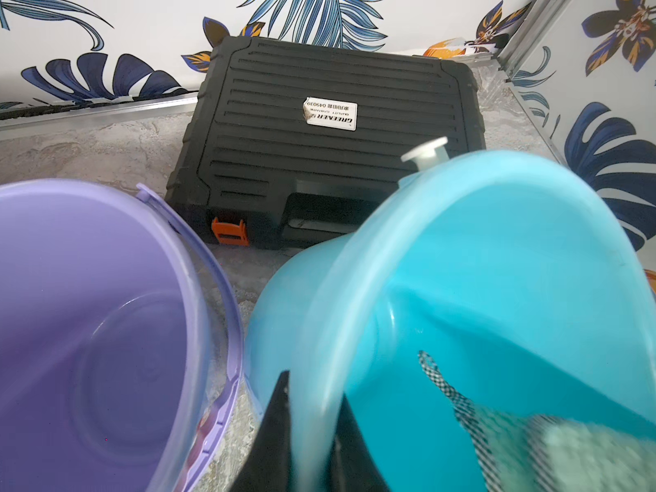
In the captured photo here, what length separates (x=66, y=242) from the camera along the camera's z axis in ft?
0.63

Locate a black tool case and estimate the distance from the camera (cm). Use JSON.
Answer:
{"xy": [328, 140], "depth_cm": 31.3}

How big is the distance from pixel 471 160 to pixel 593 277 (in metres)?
0.09

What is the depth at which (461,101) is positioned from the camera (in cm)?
36.0

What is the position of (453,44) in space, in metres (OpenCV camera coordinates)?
(0.231, -0.350, 0.508)

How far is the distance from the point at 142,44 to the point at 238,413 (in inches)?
17.88

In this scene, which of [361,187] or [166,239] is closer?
[166,239]

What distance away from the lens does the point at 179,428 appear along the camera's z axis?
12.4 cm

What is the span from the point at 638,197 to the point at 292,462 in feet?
1.92

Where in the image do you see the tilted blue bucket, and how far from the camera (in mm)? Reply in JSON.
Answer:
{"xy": [498, 255], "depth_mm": 138}

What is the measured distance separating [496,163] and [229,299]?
0.18 metres

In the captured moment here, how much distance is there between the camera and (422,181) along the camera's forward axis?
0.08 m

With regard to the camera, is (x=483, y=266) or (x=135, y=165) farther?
(x=135, y=165)

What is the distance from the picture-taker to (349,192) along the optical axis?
298 mm

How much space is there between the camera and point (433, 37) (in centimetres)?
48.4

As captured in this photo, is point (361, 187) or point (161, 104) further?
point (161, 104)

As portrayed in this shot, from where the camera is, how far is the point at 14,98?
35.8 cm

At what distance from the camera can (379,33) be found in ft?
1.46

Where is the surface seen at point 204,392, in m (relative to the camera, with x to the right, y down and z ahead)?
(-0.061, 0.067, 0.134)
